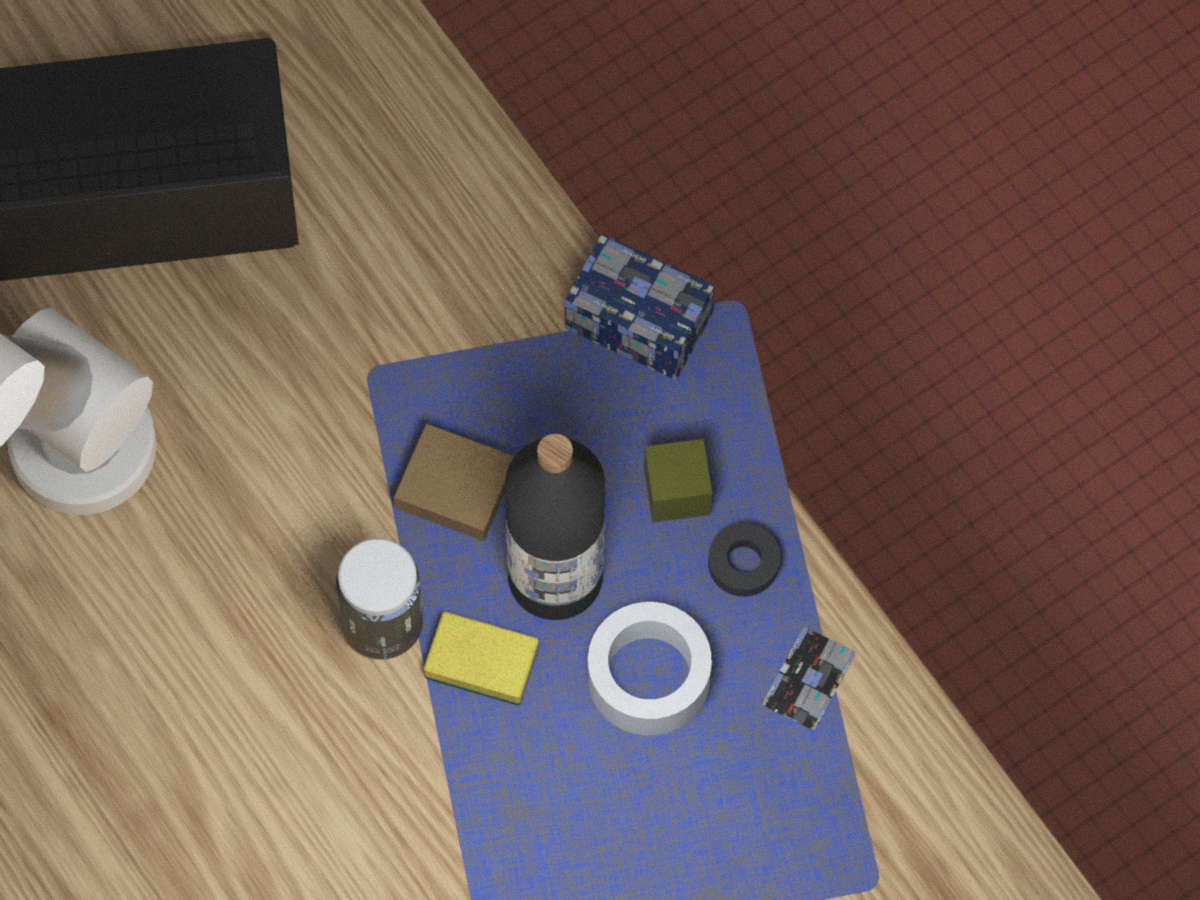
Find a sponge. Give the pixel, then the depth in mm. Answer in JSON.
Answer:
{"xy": [481, 658], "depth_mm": 4165}

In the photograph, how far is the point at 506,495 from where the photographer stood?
4005mm

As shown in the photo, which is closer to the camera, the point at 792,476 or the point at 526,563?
the point at 526,563

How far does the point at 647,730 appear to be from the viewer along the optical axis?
4.154 metres

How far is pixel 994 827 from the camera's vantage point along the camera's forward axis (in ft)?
13.573

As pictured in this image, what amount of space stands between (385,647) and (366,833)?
17.0cm

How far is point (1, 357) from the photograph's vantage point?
3.828 meters

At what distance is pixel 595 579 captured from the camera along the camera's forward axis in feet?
13.657

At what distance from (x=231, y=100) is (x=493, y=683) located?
649mm

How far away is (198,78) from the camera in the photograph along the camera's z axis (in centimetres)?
439.8

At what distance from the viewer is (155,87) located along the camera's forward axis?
4.394 meters

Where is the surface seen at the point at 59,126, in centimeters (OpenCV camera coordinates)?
(-51.7, -31.0, 437.8)

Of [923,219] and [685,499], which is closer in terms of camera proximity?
[685,499]

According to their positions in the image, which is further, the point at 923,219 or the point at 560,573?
the point at 923,219

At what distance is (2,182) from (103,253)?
0.142 m

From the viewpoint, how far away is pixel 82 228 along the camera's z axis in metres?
4.210

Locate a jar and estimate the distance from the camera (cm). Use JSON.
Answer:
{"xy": [379, 599], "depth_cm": 407.6}

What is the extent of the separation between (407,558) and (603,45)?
118.3cm

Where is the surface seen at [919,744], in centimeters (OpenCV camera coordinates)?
(29.1, 26.8, 416.6)
